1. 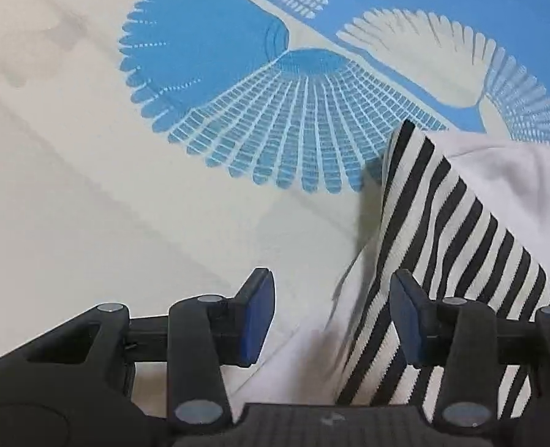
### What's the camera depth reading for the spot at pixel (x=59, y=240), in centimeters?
24.5 centimeters

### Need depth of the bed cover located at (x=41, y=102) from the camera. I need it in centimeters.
28.0 centimeters

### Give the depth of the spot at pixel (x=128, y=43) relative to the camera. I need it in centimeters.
31.5 centimeters

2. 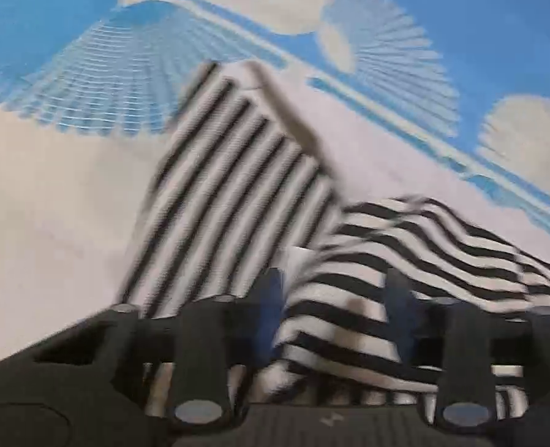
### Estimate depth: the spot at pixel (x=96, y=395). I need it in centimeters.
6.6 centimeters

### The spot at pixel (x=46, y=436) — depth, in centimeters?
5.5 centimeters

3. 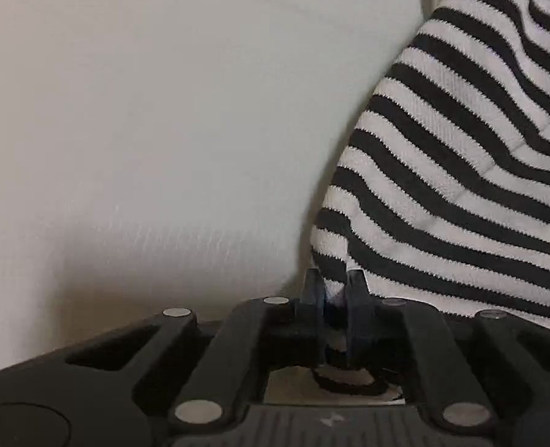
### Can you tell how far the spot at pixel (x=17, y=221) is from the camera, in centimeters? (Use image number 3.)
17.5 centimeters

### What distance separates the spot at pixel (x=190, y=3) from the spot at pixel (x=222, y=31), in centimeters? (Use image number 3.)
2.1 centimeters

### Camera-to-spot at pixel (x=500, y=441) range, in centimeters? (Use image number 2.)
5.4 centimeters

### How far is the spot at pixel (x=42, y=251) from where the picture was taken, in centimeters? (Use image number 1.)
24.0 centimeters

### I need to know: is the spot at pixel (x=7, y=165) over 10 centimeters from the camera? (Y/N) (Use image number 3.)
Y

